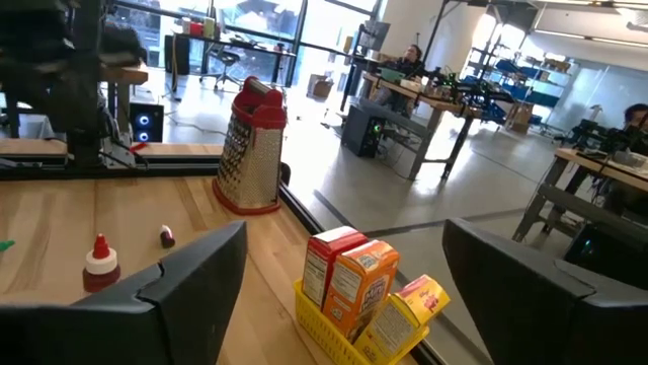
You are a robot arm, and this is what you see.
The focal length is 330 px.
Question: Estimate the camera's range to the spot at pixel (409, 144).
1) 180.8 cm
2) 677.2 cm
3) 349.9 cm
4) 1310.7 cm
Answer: 3) 349.9 cm

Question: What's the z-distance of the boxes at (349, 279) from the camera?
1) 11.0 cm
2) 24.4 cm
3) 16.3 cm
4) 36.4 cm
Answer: 4) 36.4 cm

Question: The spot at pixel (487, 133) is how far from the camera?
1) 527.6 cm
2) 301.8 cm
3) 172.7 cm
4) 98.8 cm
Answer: 1) 527.6 cm

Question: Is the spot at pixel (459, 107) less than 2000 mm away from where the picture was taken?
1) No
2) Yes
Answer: 1) No

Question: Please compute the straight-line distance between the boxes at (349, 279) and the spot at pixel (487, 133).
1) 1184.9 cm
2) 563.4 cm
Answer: 2) 563.4 cm

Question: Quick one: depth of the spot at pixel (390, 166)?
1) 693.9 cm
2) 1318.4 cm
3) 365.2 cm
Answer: 3) 365.2 cm

